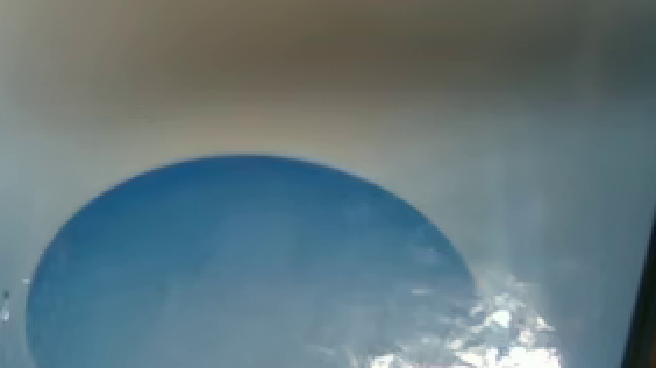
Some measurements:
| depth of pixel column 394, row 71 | 6.5 cm |
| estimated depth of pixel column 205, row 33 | 6.3 cm |
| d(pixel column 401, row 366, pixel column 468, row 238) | 1.8 cm |
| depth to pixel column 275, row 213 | 7.1 cm |
